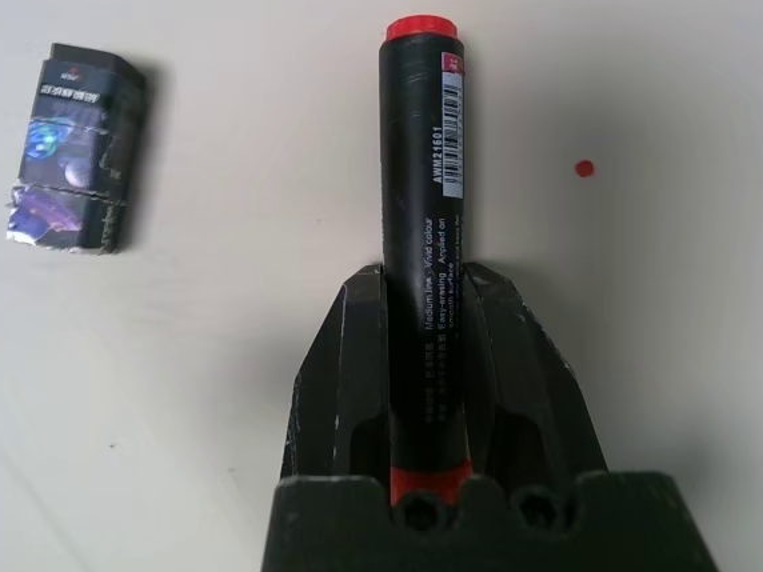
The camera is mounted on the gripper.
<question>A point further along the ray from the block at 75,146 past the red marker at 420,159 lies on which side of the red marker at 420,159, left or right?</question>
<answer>right</answer>
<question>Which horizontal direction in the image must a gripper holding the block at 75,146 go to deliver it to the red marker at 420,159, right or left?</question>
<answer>right</answer>
